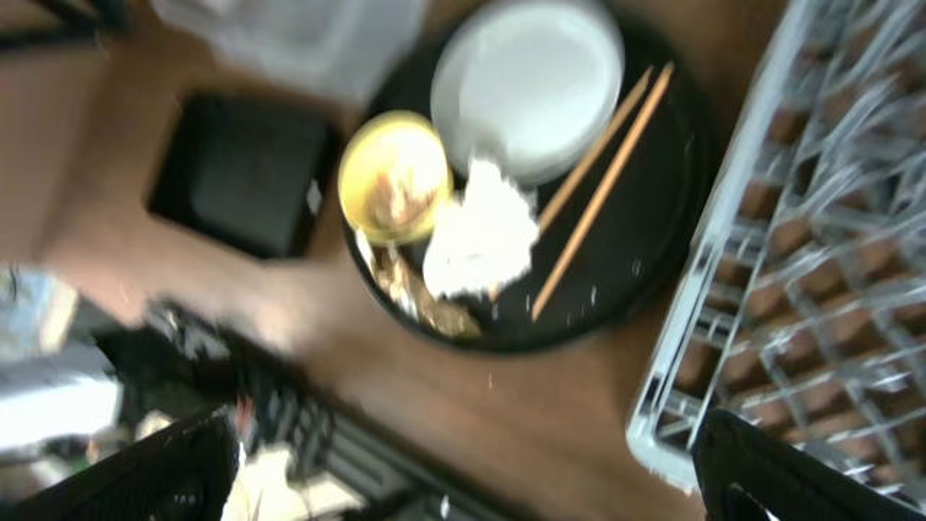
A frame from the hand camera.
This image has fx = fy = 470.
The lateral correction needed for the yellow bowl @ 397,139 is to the left.
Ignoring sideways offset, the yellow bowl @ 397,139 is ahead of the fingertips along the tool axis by 0.42 m.
